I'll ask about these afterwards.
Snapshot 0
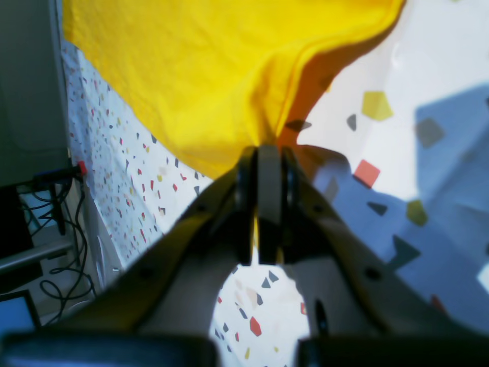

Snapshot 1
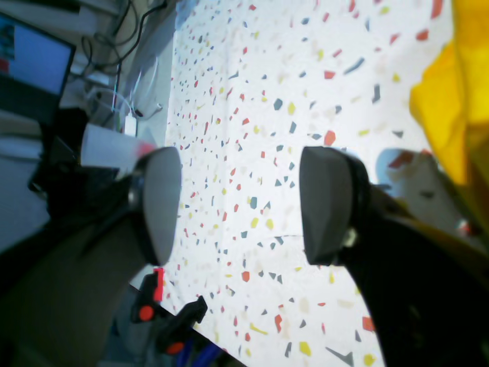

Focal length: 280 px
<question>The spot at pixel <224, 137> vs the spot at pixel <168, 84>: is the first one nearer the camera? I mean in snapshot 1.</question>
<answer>yes</answer>
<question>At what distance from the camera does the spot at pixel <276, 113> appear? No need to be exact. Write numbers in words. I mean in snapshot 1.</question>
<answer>three hundred two millimetres</answer>
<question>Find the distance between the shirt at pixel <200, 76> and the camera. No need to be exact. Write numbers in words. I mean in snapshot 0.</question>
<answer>one hundred eighty-four millimetres</answer>
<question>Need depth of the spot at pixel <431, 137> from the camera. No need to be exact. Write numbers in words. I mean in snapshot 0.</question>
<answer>eighty-four millimetres</answer>
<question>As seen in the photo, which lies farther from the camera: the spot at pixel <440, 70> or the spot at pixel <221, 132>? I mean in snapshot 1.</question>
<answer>the spot at pixel <221, 132></answer>
